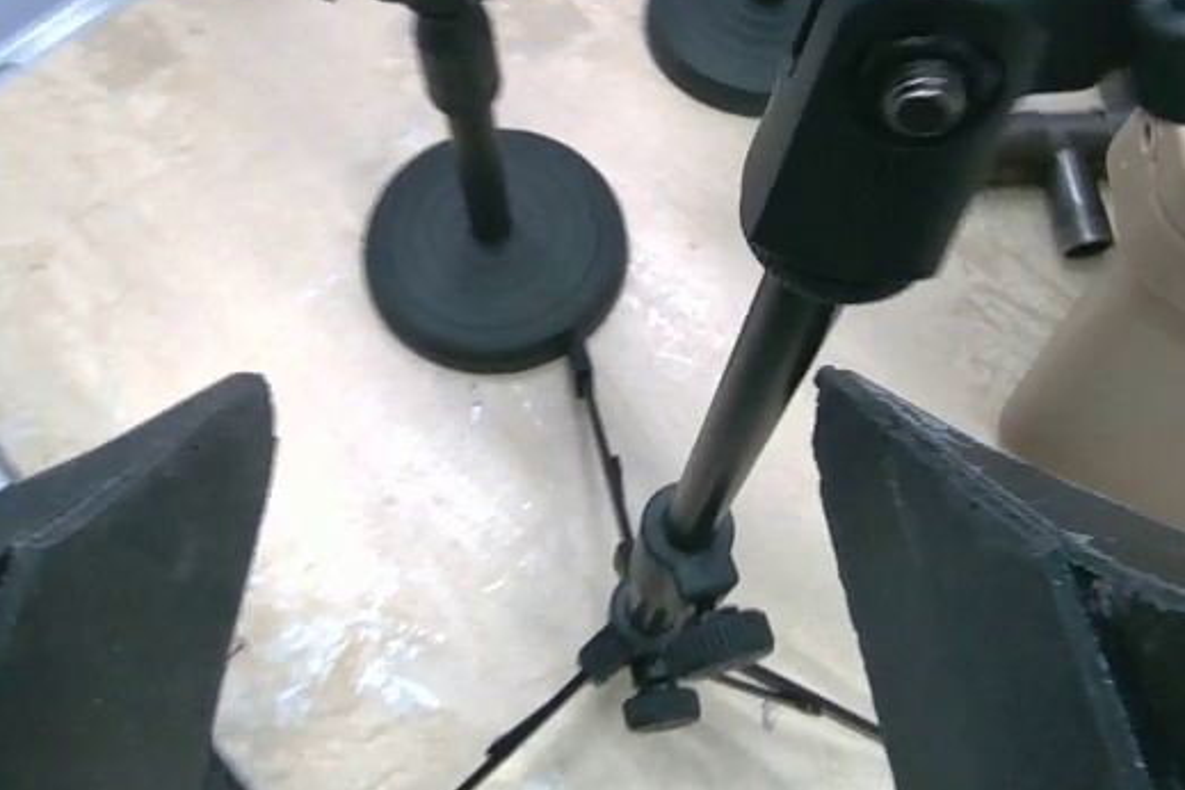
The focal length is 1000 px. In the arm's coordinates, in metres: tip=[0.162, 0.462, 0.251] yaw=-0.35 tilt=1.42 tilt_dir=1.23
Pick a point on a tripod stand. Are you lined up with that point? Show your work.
Tripod stand: at (496, 236)
Spot straight below the gripper: (581, 731)
Gap right in the picture ≈ -0.028 m
Gap up in the picture ≈ 0.175 m
Picture right, in the arm's axes = (cos(yaw), sin(yaw)) = (cos(-0.35), sin(-0.35)) = (0.939, -0.343)
Picture up, in the arm's axes = (-sin(yaw), cos(yaw)) = (0.343, 0.939)
Move = gap right × picture right + gap up × picture up = -0.028 × (0.939, -0.343) + 0.175 × (0.343, 0.939) = (0.034, 0.174) m
Target = tip + move = (0.162, 0.462) + (0.034, 0.174) = (0.196, 0.636) m
Length of the move = √(0.034² + 0.174²) = 0.177 m
Lined up (within 0.02 m)? 0.177 ≥ 0.02, so no
